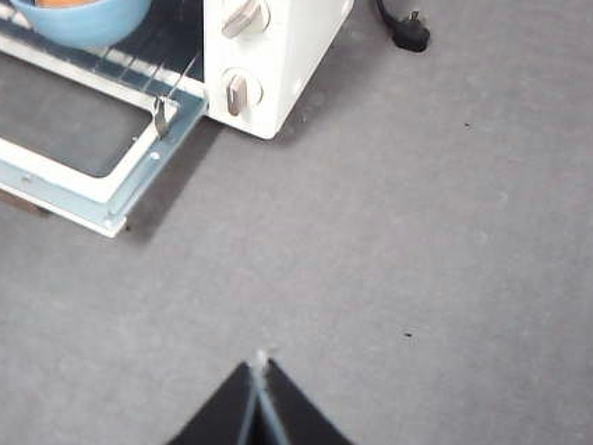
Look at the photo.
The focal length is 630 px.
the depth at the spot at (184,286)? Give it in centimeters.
The spot at (184,286) sits about 50.4 centimeters away.

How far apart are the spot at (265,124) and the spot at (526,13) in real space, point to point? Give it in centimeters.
That's roughly 38.5 centimeters.

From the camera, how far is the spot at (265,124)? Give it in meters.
That's 0.555 meters.

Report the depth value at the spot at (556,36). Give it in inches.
Roughly 29.0 inches from the viewpoint.

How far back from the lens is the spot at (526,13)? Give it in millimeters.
The spot at (526,13) sits about 755 millimeters away.

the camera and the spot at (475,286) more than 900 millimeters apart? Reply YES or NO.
NO

